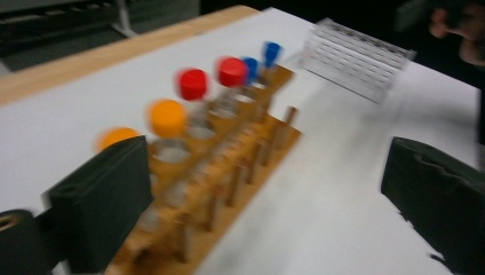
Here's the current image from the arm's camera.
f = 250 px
- If the image is given a quarter turn counterclockwise, would the orange cap near <167, 117> end up below or above the blue cap near <271, 50>? Return JSON.
- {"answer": "below"}
- If you were moving the orange cap near <167, 117> instead, would you move it right or left, as the camera sees it, to put it dead centre? Return JSON.
- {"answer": "right"}
- Rotating the picture 90 degrees counterclockwise, which would sit farther left, the red cap near <232, 69> or the orange cap near <167, 117>? Return JSON.
- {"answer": "the red cap"}
- Moving straight at a fixed speed, which of the blue cap near <271, 50> or the orange cap near <167, 117> would take the camera fewer seconds to touch? Return JSON.
- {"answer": "the orange cap"}
- First claim: the blue cap near <271, 50> is nearer the camera than the orange cap near <167, 117>. Second claim: the orange cap near <167, 117> is nearer the camera than the blue cap near <271, 50>. Which is false, the second claim or the first claim? Return JSON.
- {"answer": "the first claim"}
- If the photo were read like a map with north at the top, which of the orange cap near <167, 117> or the red cap near <232, 69> would be further south? Return JSON.
- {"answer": "the orange cap"}
